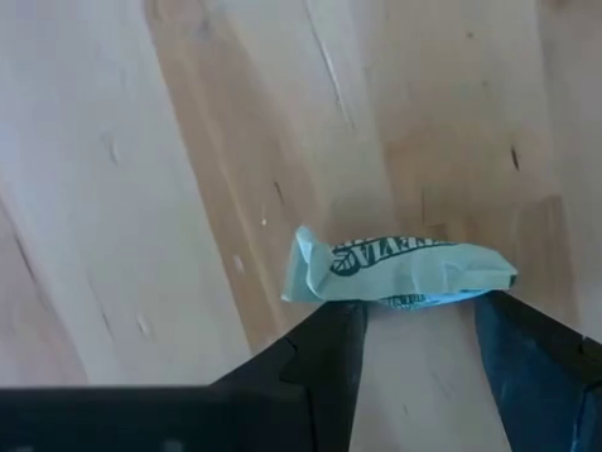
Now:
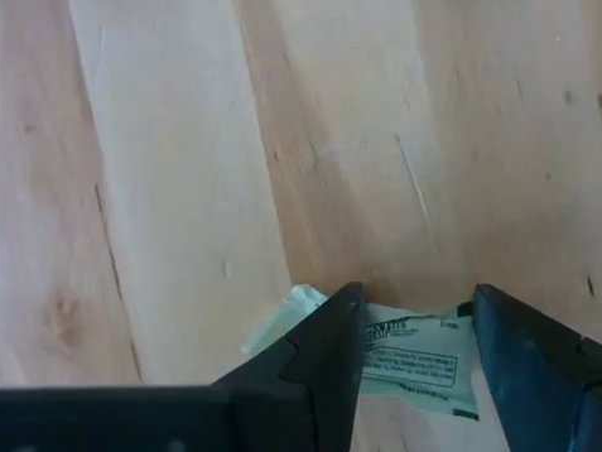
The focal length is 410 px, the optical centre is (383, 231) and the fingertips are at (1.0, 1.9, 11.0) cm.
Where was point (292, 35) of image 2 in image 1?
out of view
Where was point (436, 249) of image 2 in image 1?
[350, 128]
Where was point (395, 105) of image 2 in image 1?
out of view
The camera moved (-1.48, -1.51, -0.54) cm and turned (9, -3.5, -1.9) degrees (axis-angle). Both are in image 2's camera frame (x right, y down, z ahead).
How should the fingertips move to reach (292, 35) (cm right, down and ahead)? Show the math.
Match in image 1: out of view, so can't triangulate
Depth ≈ 10.2 cm
Right of the camera = (x − centre x) × depth / focal length = (292 − 383) × 10.2 / 410 = -2.3 cm
Down from the camera = (y − centre y) × depth / focal length = (35 − 231) × 10.2 / 410 = -4.9 cm
Offset = (right, down, depth) − fingertips = (-2.3, -4.9, 10.2) − (1.0, 1.9, 11.0) = (-3.3, -6.8, -0.8) cm
Would the fingertips close on that exact spot? no
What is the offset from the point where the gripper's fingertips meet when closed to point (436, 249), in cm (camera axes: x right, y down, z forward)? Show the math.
Match in image 1: (350, 128)
Lens distortion: small
Corrected for the turn = (350, 128) rotated by (-9, 3.5, 1.9) degrees = (378, 194)
Parallax in x = 378 − 436 = -58 px
Pixels from centre = 378 − 383 = -5 px
Depth = (focal length × move right − pixels from centre × move ahead) / parallax = (410 × (-1.48) − (-5) × (-0.54)) / (-58) = (-606.8 − 2.7) / (-58) = -609.5 / (-58) = 10.5 cm
Right of the camera = (x − centre x) × depth / focal length = (436 − 383) × 10.5 / 410 = 1.4 cm
Down from the camera = (y − centre y) × depth / focal length = (249 − 231) × 10.5 / 410 = 0.5 cm
Offset = (right, down, depth) − fingertips = (1.4, 0.5, 10.5) − (1.0, 1.9, 11.0) = (0.4, -1.4, -0.5) cm
Would the fingertips close on that exact spot? maybe
